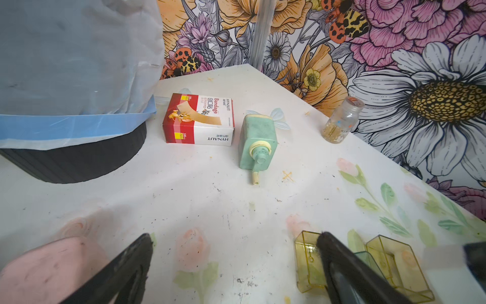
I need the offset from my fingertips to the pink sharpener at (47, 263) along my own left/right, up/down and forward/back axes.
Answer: About 14.9 centimeters left, 4.9 centimeters down and 1.9 centimeters forward.
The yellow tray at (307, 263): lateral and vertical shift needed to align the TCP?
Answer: Roughly 9.5 centimeters right and 14.7 centimeters down.
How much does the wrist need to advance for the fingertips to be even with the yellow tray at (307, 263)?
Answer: Roughly 7.7 centimeters.
